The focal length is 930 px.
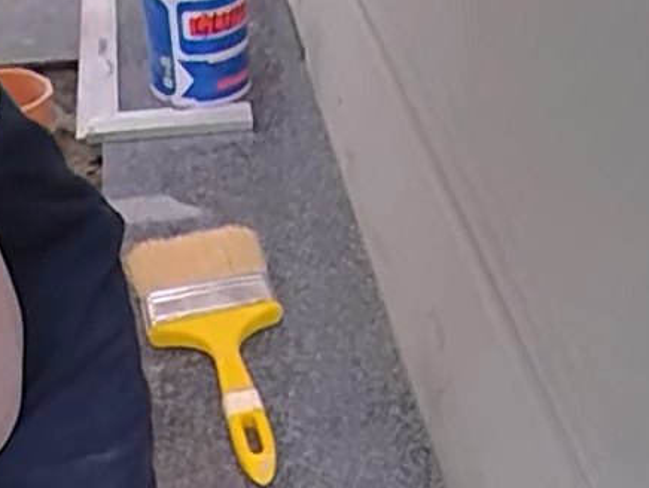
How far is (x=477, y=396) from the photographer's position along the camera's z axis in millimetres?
513

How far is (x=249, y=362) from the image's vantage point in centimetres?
64.8

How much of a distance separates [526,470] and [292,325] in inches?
11.37

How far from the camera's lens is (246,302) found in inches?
26.35

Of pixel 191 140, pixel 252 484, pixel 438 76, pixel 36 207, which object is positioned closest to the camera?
pixel 36 207

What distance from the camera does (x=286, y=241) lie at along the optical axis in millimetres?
750

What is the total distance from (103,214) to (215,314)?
0.32 m

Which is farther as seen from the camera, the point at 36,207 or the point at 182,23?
the point at 182,23

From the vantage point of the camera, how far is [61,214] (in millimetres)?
326

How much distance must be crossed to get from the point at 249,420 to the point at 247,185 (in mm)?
295

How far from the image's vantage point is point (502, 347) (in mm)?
458

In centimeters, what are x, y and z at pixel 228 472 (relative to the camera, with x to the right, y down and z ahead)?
(-6.0, 14.4, 58.2)

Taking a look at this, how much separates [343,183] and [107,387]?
1.618ft

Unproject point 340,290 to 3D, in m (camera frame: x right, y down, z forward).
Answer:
(0.012, 0.036, 0.719)

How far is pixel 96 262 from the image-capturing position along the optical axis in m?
0.33

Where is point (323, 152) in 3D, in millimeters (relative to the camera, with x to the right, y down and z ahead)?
(-1, -84, 859)

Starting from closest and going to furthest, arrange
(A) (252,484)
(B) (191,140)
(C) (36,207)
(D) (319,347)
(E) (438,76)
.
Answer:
(C) (36,207)
(E) (438,76)
(A) (252,484)
(D) (319,347)
(B) (191,140)

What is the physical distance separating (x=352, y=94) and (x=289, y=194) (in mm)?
114

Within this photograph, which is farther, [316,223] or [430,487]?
[316,223]

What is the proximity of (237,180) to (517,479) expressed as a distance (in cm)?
46.8

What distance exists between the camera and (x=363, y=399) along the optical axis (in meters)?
0.63

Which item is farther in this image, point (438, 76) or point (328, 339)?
point (328, 339)

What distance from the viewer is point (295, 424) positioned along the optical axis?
24.05 inches
